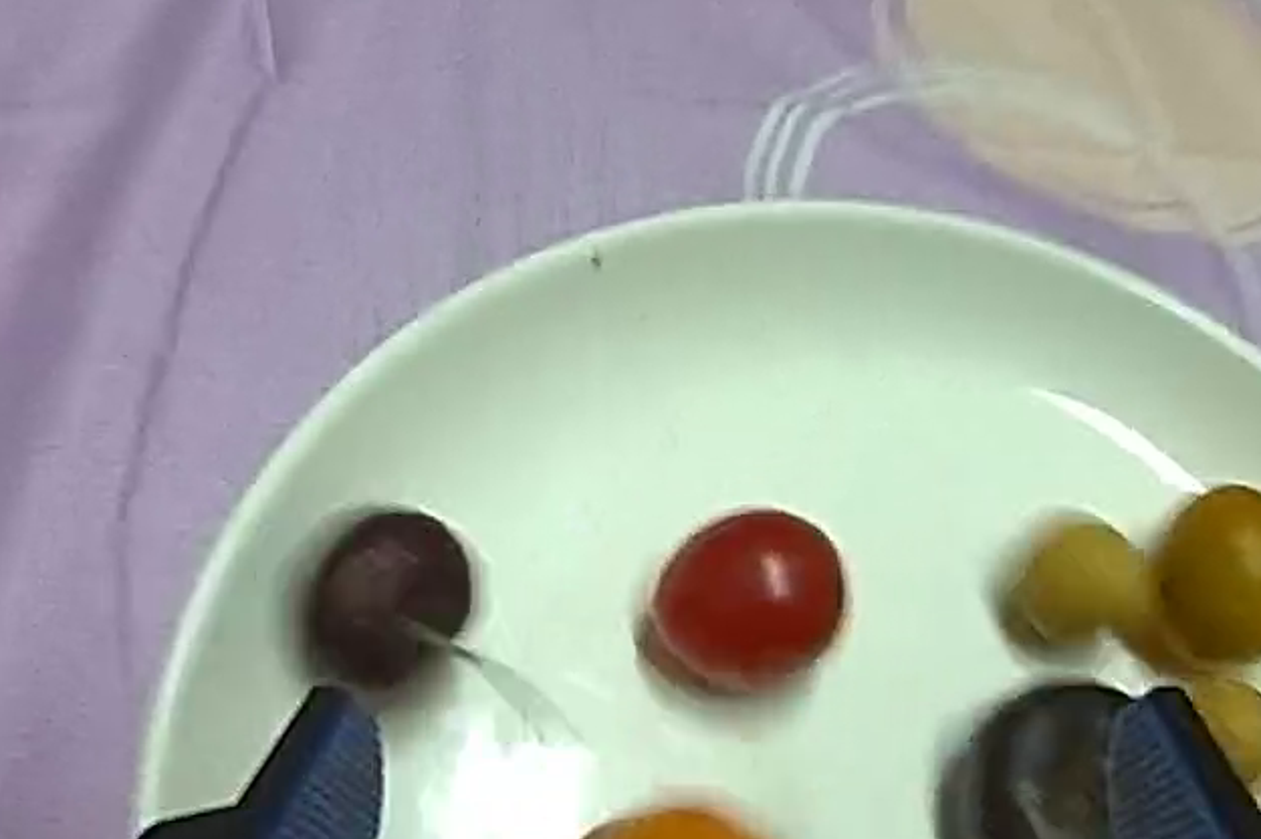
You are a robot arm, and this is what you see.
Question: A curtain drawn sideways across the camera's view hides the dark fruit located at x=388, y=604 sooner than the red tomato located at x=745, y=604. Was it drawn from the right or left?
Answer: left

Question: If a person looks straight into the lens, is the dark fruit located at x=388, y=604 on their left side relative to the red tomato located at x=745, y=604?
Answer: no

